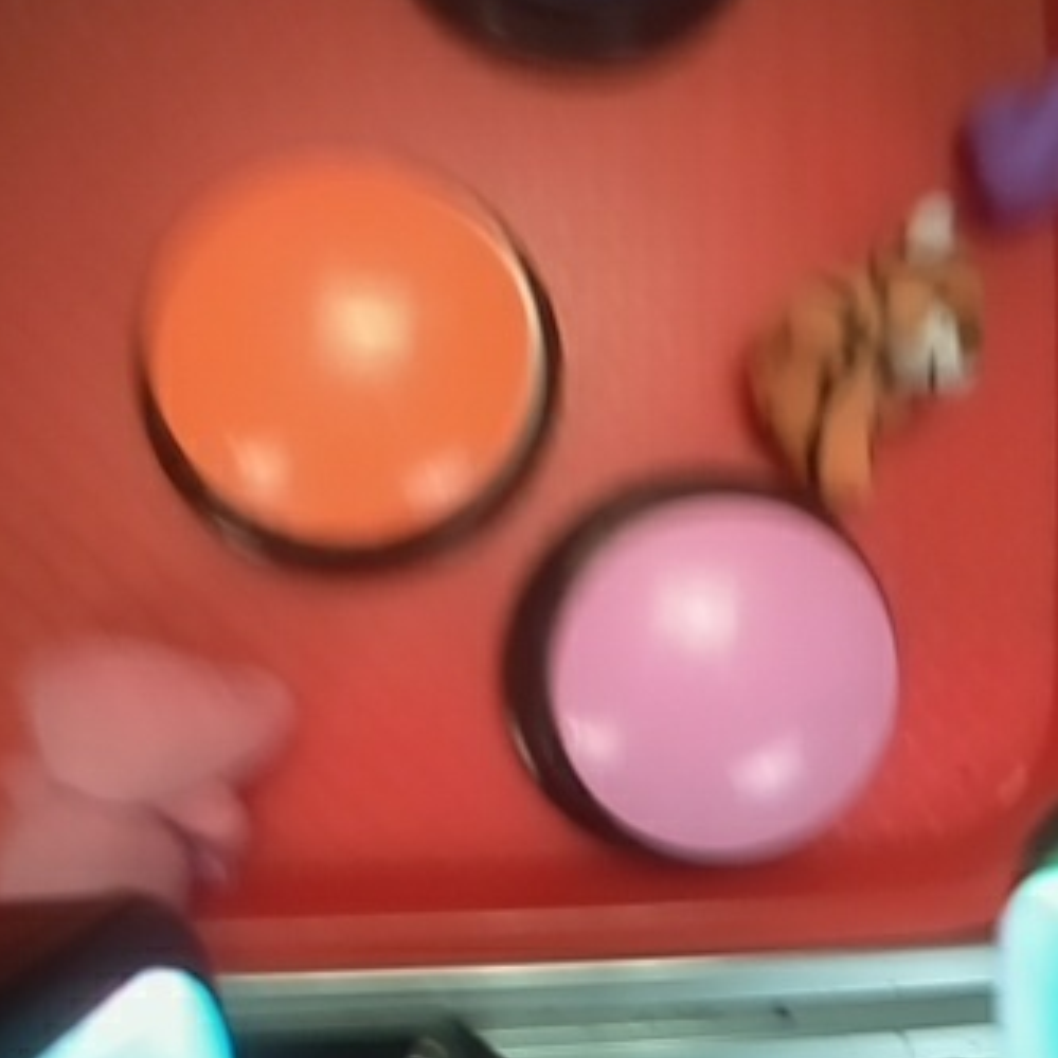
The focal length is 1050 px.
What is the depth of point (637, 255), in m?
0.23
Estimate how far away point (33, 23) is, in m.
0.22
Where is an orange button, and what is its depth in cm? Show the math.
Position in the image: (344, 319)
Opposite edges: (144, 359), (551, 359)
Size in the image = 551 - 144 = 407 px
Real size ~ 7.5 cm
Depth = focal length * real size / size in the image = 1050 * 7.5 / 407 = 19.3 cm
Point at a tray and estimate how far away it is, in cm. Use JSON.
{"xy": [182, 7], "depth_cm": 22.0}
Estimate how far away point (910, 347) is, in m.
0.21
